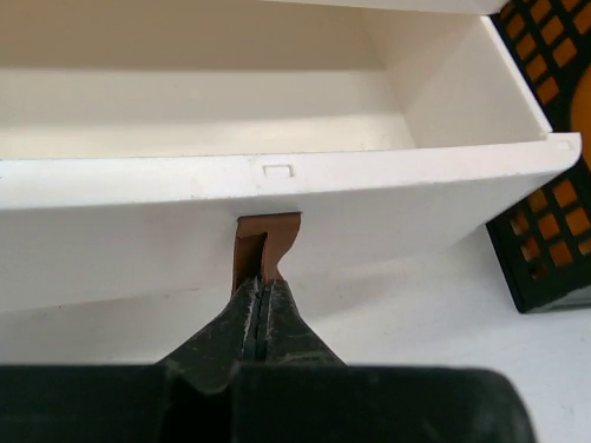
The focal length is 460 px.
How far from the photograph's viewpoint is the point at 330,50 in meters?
0.26

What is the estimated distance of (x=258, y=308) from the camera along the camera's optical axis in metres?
0.11

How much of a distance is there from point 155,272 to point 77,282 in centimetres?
2.6

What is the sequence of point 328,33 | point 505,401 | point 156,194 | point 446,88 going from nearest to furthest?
1. point 505,401
2. point 156,194
3. point 446,88
4. point 328,33

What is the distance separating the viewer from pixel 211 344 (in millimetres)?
89

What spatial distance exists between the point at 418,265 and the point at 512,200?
0.14m

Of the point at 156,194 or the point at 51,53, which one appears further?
the point at 51,53

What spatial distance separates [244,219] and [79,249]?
0.05 metres

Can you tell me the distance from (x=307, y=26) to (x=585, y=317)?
0.972 ft

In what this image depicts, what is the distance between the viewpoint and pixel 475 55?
0.21 m

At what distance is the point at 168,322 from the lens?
0.822 ft

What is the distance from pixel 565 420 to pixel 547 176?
211 millimetres

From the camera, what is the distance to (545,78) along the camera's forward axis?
1.057 feet

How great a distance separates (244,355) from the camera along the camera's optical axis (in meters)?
0.08

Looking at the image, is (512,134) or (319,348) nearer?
(319,348)

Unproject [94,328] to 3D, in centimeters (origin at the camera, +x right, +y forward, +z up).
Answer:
(-10.5, 23.6, -5.6)

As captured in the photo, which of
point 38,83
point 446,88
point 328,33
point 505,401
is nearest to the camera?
point 505,401

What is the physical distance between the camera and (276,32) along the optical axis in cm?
25.2

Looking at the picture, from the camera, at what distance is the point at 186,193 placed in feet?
0.41

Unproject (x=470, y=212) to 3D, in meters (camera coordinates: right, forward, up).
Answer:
(0.070, 0.188, 0.003)

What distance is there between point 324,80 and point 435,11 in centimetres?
6.6

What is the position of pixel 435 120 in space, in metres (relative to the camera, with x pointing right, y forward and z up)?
(0.071, 0.237, 0.051)

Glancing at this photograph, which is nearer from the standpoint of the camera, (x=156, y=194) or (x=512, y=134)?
(x=156, y=194)
